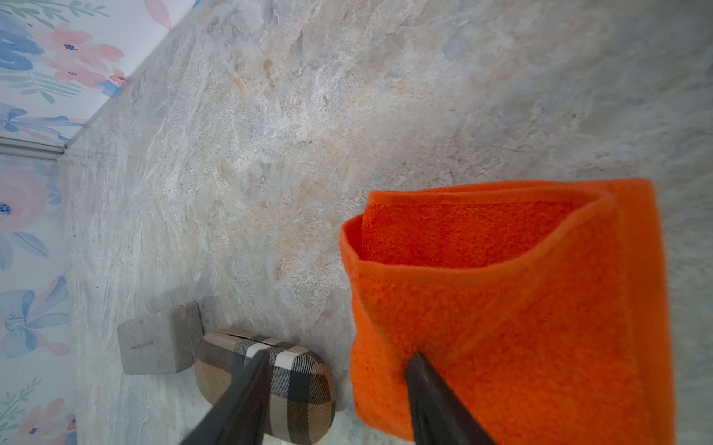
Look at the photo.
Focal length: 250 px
Query: Farther one, the grey block at (x=158, y=342) or the plaid case at (x=305, y=385)?
Result: the grey block
Query: How far back from the lens is point (x=230, y=350), in millimeters?
Result: 222 millimeters
Query: Depth to point (x=95, y=241), please. Give it in millimeters.
Result: 498 millimeters
Query: What depth does the camera see point (x=420, y=168) at, in millimeters?
Result: 165 millimeters
Query: Of the two, point (x=196, y=45) and point (x=618, y=52), which is closest to the camera?
Result: point (x=618, y=52)
Query: Is the distance from the camera to point (x=136, y=67) greater than the distance to point (x=311, y=200)?
Result: yes
